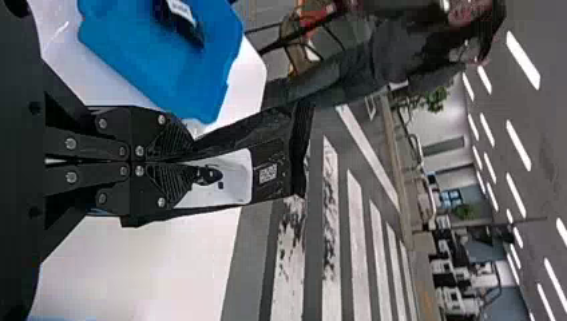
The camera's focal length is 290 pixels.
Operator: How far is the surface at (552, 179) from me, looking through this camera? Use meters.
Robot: Estimated at 4.317 meters.
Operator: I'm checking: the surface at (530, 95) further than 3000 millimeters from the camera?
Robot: Yes
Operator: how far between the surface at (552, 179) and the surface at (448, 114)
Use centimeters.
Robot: My estimate is 333.6 centimeters.
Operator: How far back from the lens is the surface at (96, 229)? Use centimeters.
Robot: It's roughly 35.9 centimeters from the lens.
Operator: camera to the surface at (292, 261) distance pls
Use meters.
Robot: It's about 2.174 meters away.
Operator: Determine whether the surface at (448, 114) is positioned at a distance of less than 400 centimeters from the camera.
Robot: No
